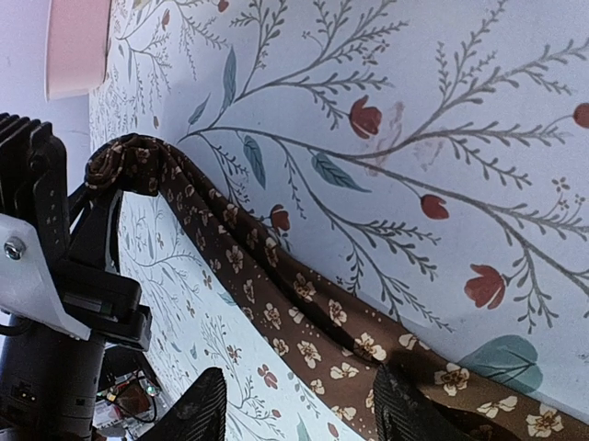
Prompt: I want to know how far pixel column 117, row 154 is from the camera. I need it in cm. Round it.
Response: approximately 16 cm

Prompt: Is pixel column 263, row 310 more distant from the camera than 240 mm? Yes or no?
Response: no

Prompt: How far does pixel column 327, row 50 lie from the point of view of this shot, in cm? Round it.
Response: approximately 9 cm

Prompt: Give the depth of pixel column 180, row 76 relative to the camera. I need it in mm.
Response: approximately 164 mm

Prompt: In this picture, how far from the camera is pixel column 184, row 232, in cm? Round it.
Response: approximately 20 cm

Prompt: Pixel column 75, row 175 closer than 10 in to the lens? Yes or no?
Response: no

